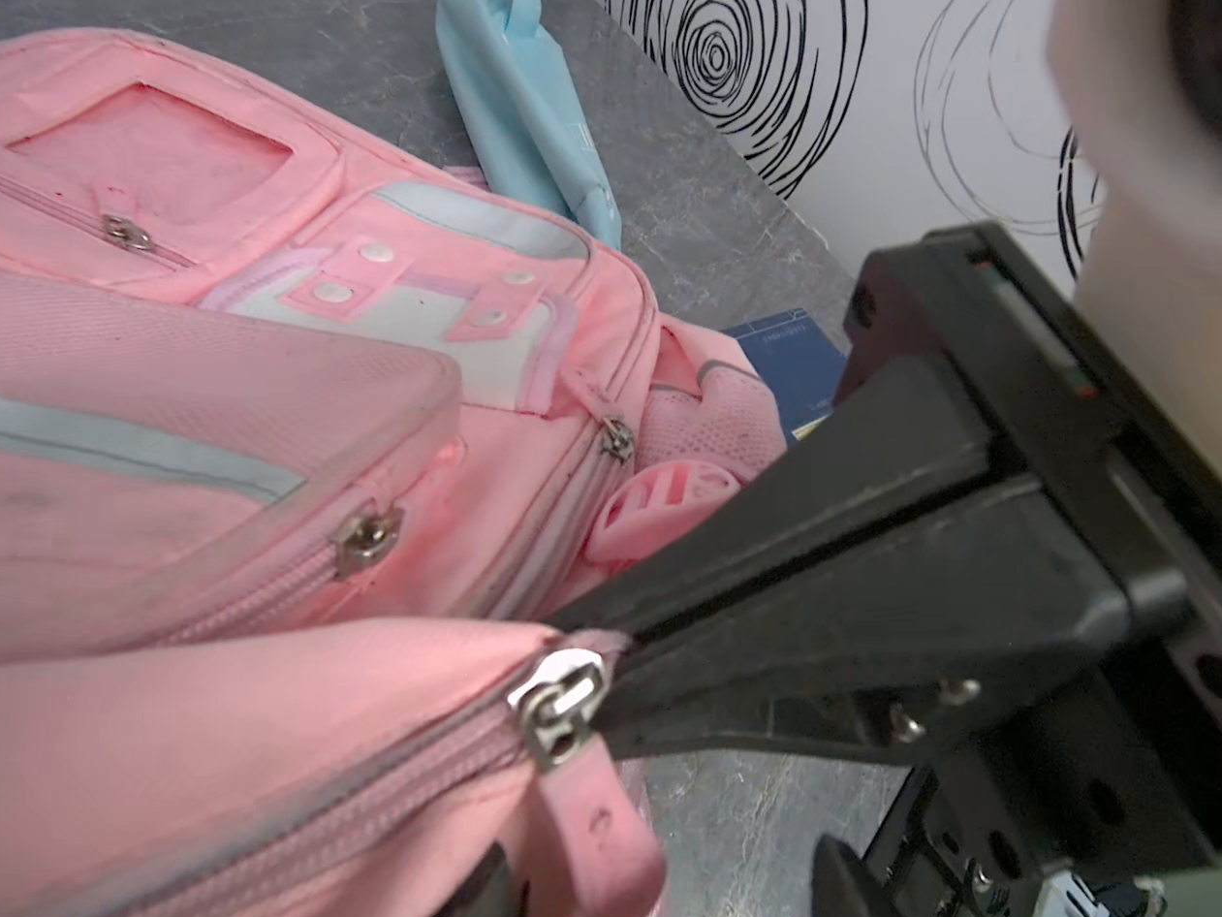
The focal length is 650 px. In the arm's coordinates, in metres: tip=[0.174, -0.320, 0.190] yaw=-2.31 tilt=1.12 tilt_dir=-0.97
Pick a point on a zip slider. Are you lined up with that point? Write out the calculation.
Zip slider: at (561, 702)
Spot straight below the gripper: (659, 872)
Error right in the picture ≈ -0.020 m
Error up in the picture ≈ 0.017 m
Picture right, in the arm's axes = (cos(yaw), sin(yaw)) = (cos(-2.31), sin(-2.31)) = (-0.674, -0.739)
Picture up, in the arm's axes = (-sin(yaw), cos(yaw)) = (0.739, -0.674)
Move = error right × picture right + error up × picture up = -0.020 × (-0.674, -0.739) + 0.017 × (0.739, -0.674) = (0.026, 0.003) m
Target = tip + move = (0.174, -0.320) + (0.026, 0.003) = (0.200, -0.317) m
Length of the move = √(0.026² + 0.003²) = 0.026 m
Lined up (within 0.02 m)? 0.026 ≥ 0.02, so no
